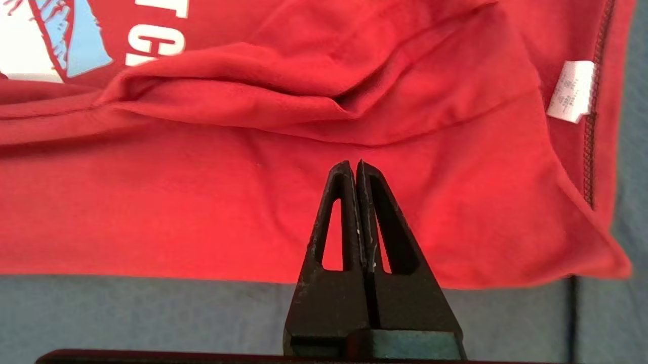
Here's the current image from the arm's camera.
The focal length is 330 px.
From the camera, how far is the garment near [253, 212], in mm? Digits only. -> 153
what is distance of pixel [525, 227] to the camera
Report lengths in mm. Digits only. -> 154
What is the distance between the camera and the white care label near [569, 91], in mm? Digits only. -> 155
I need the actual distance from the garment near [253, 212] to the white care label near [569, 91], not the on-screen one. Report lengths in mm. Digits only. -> 162
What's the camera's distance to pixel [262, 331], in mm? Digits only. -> 170
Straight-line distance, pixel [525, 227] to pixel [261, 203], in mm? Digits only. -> 126
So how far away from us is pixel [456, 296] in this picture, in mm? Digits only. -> 172
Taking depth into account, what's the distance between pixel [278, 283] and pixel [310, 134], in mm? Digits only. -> 78
